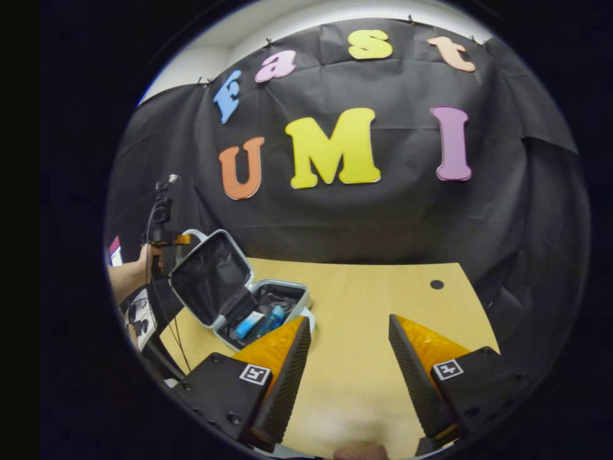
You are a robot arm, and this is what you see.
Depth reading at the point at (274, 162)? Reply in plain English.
Seen from the camera, the point at (274, 162) lies at a depth of 31.7 inches.
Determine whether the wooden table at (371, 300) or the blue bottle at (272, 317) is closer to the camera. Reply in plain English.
Between the wooden table at (371, 300) and the blue bottle at (272, 317), the lens is nearest to the blue bottle.
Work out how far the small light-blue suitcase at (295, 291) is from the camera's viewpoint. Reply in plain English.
Along the camera's viewing axis, the small light-blue suitcase at (295, 291) is 22.8 inches out.
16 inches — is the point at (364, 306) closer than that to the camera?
no
